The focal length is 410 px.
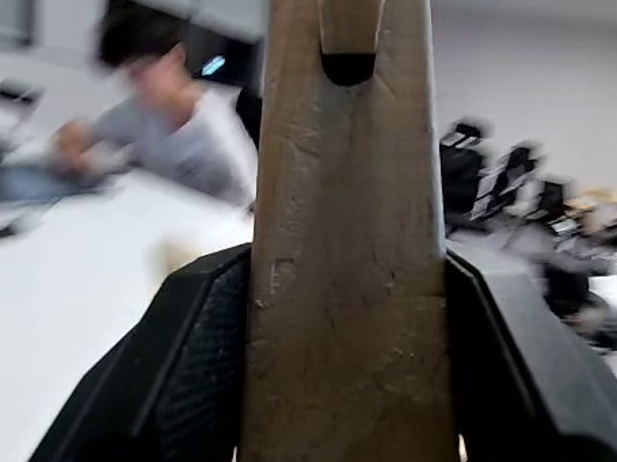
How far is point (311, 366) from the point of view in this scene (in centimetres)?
7.7

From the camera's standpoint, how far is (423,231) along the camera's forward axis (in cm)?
7.9

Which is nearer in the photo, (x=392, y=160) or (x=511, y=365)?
(x=511, y=365)

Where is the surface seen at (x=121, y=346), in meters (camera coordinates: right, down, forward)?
(-0.028, 0.017, 0.064)

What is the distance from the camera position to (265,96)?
0.287 feet

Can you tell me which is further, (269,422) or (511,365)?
(269,422)

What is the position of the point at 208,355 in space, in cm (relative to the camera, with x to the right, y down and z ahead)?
(-1.6, 2.0, 6.8)

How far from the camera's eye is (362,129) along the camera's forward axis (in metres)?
0.083

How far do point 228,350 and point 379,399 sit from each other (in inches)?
1.13

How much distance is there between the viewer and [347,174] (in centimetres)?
8.2

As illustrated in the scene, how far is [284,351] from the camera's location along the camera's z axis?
7.9cm

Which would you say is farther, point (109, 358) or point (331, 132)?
point (331, 132)

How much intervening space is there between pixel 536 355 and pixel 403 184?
0.127 ft

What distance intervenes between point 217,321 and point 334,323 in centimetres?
2.1

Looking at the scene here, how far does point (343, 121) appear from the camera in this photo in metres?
0.083

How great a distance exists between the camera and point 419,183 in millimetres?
81

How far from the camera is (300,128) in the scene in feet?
0.275

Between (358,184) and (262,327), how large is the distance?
34 millimetres

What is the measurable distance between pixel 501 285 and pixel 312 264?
0.034 metres

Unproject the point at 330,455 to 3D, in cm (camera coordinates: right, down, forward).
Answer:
(0.4, 4.1, 7.5)

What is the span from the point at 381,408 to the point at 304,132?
2.18 inches
